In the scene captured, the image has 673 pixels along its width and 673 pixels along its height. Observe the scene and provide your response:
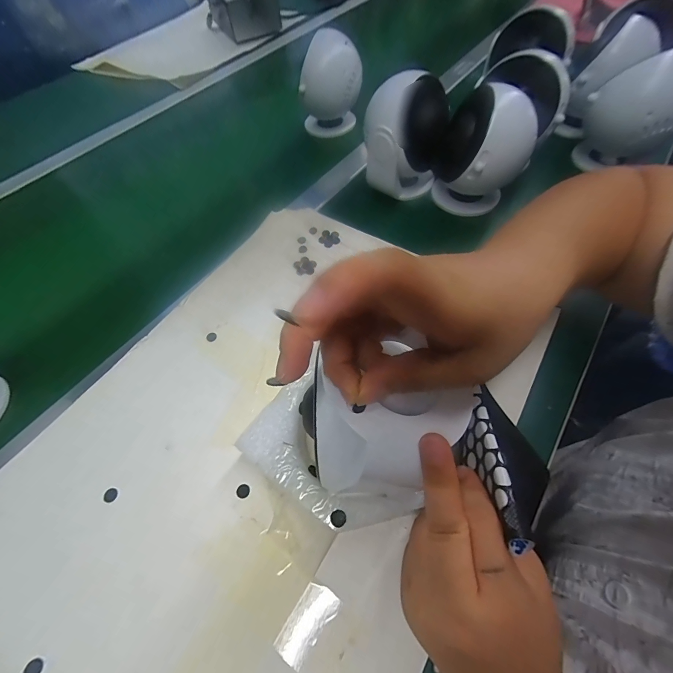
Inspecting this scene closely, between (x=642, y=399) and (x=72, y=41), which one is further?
(x=72, y=41)

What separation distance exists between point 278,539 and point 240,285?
25.1 cm

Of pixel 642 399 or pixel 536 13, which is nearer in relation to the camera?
pixel 536 13

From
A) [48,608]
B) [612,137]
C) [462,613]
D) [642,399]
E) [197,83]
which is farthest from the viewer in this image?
[197,83]

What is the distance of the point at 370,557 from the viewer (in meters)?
0.23

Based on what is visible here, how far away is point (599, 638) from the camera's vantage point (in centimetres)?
18.5

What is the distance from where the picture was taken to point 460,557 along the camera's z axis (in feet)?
0.48

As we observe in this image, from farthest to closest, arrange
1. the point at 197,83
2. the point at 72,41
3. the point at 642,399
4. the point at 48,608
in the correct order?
the point at 72,41 > the point at 197,83 > the point at 642,399 > the point at 48,608

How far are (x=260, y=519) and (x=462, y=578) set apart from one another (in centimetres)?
15.8

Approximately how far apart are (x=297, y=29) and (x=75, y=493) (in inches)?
43.87

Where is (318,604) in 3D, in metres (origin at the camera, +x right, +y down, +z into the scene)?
(-0.012, 0.180, 0.222)

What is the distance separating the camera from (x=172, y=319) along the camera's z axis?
1.161ft

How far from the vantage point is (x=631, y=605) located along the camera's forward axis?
179mm

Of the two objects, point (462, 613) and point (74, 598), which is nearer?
point (462, 613)

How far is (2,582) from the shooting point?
232mm

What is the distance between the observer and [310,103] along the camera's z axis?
50.2 centimetres

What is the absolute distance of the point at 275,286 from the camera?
0.37 meters

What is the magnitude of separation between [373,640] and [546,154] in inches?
23.52

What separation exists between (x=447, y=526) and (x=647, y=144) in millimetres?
515

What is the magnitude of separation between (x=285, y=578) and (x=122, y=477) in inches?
6.21

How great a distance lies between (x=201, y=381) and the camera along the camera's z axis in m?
0.32

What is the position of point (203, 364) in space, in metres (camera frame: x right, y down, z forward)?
(-0.132, 0.028, 0.328)

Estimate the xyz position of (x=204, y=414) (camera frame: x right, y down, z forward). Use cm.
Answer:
(-12.1, 7.2, 30.4)
